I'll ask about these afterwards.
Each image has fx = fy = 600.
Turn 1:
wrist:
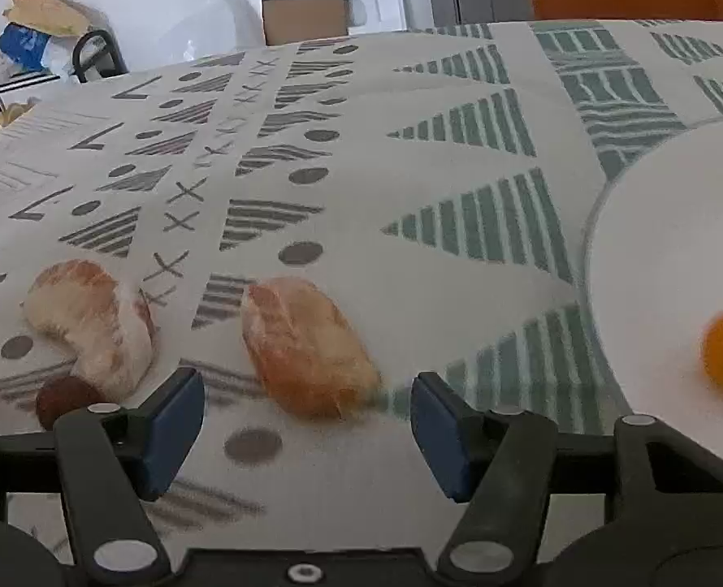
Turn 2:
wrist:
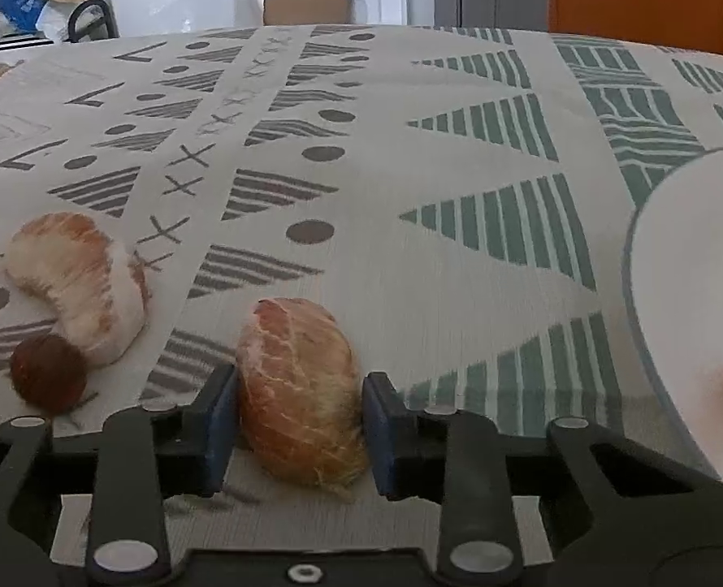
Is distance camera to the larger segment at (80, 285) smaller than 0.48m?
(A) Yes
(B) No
A

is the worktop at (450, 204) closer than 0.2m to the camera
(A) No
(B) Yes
A

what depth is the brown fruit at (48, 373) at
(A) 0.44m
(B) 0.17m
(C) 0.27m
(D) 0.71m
B

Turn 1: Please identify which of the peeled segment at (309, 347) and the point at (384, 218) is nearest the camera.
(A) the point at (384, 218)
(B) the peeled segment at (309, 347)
B

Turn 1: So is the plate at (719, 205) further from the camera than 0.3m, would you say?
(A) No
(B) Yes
A

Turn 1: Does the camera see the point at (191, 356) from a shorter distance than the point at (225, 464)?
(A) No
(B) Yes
A

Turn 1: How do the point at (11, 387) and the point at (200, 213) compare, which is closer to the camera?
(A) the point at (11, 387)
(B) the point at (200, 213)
A

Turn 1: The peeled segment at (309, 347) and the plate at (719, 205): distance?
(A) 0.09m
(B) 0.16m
B

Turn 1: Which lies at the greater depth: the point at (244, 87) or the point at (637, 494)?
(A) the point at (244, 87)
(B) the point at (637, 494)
A

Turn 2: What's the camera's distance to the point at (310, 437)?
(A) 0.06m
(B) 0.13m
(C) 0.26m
B

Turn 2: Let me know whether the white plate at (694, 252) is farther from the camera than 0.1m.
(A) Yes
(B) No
A

